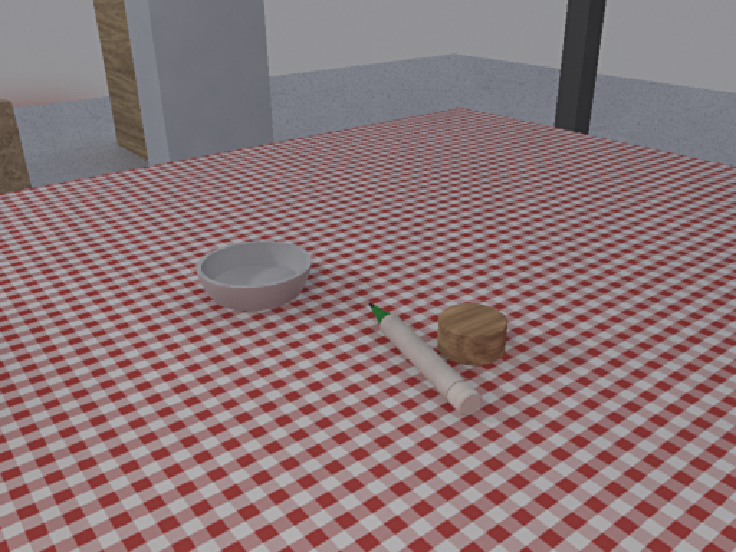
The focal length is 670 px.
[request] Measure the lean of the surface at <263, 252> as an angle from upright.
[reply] About 17 degrees.
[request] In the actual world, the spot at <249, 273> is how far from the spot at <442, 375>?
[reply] About 21.3 centimetres.
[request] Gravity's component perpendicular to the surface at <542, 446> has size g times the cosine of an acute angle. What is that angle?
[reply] About 0 degrees.
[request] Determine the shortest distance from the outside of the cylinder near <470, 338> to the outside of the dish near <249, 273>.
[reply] About 11.4 centimetres.
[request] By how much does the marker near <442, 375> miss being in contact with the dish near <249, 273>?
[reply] About 5.5 centimetres.
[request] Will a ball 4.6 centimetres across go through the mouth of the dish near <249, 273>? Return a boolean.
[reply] True
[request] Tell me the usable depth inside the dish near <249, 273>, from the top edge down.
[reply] About 1.8 centimetres.
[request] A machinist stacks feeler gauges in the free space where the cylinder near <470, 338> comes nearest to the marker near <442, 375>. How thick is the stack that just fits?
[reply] About 1.0 centimetres.
